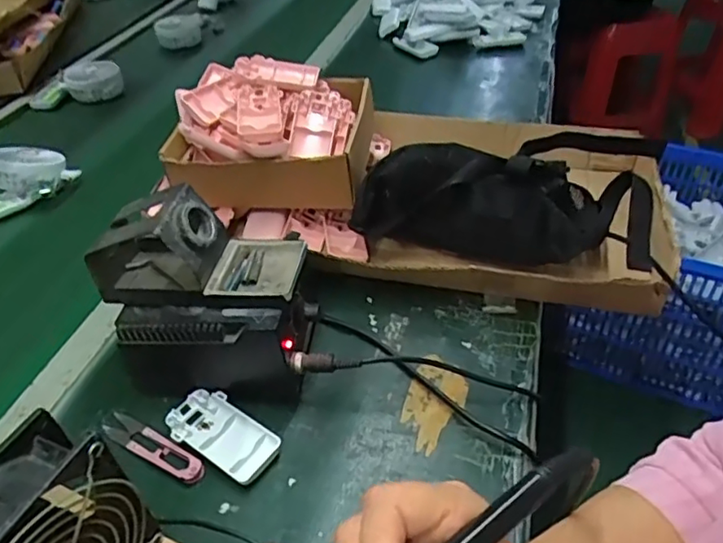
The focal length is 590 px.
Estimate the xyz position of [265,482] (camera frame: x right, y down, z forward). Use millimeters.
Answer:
(-74, 163, 457)

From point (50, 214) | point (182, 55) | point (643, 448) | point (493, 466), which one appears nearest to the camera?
point (493, 466)

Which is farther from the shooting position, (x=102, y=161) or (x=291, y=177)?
(x=102, y=161)

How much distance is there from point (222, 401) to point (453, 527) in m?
0.29

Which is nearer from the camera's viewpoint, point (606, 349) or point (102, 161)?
point (102, 161)

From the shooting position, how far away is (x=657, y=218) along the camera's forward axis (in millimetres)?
635

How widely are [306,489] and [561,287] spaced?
29.6 centimetres

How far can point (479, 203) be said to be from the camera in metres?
0.58

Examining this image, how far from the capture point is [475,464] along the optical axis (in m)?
0.46

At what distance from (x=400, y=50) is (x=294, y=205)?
637 millimetres

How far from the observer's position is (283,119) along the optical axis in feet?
2.02

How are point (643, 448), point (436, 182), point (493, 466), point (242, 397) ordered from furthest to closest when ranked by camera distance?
point (643, 448), point (436, 182), point (242, 397), point (493, 466)

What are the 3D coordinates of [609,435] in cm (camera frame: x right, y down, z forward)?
(58.6, 38.8, 139.7)

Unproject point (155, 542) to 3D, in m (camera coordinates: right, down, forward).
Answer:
(-0.128, 0.168, 0.367)

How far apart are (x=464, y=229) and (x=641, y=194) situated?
9.75 inches

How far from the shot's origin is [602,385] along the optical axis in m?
1.38

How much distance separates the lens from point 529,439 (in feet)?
1.62

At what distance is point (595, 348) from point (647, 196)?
70.8 centimetres

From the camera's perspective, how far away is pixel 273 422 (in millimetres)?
500

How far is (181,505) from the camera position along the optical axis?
444 millimetres

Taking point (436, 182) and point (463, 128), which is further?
point (463, 128)

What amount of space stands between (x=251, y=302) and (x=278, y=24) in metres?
1.16

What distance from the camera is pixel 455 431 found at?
485mm
